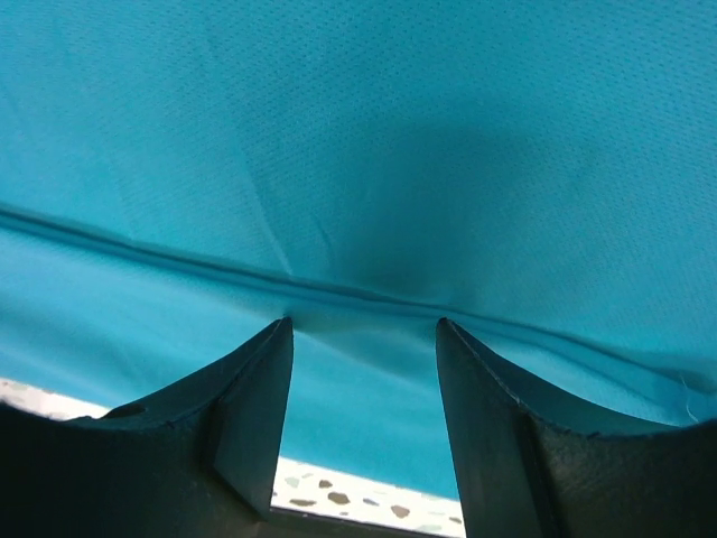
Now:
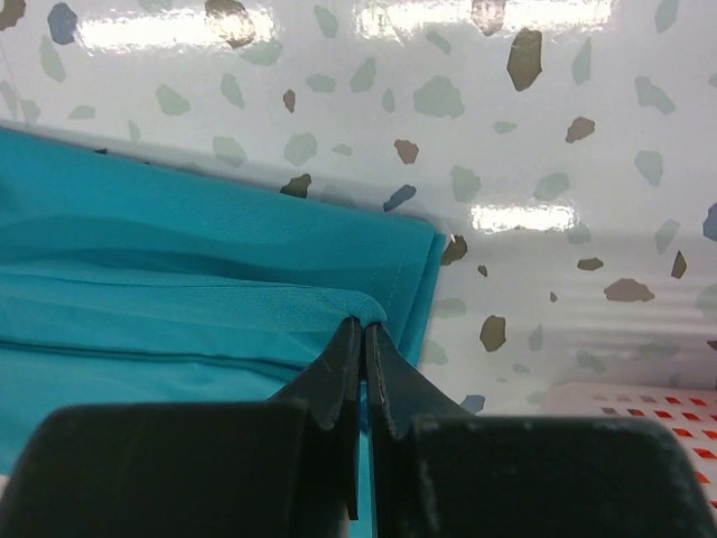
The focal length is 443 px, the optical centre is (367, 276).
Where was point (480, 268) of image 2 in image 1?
out of view
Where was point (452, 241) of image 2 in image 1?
out of view
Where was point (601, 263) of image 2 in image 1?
out of view
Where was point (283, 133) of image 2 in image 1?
out of view
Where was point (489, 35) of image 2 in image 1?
out of view
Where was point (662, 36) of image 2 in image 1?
out of view
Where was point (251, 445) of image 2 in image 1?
on the gripper
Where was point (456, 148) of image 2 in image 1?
out of view
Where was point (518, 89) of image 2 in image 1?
out of view
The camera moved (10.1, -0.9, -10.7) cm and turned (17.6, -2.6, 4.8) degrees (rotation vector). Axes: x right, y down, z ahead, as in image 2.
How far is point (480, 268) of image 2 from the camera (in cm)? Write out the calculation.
In image 1: out of view, so can't triangulate
Depth ≈ 19.9 cm
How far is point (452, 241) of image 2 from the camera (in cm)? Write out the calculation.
In image 1: out of view, so can't triangulate
Depth ≈ 19.5 cm
